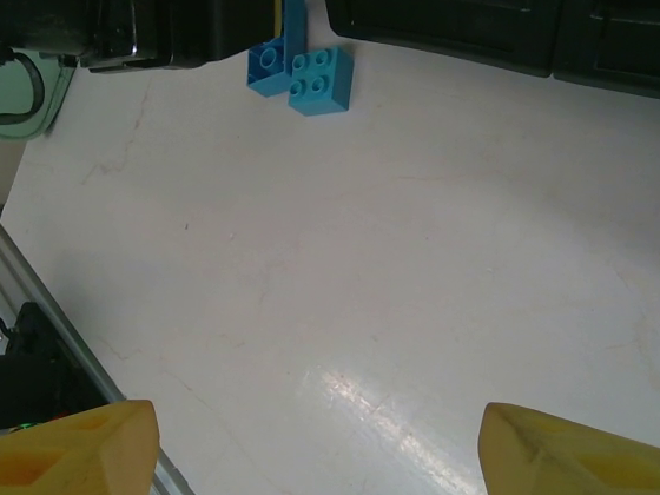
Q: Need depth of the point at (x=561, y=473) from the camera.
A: Somewhere near 6.6 cm.
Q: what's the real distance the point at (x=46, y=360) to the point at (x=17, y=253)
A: 17.1 cm or so.
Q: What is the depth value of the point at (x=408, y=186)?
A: Estimated at 25.1 cm.
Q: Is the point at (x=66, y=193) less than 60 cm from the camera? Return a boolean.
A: True
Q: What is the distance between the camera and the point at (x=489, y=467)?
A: 9.0 cm or so.
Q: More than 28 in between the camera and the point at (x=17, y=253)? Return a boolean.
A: False
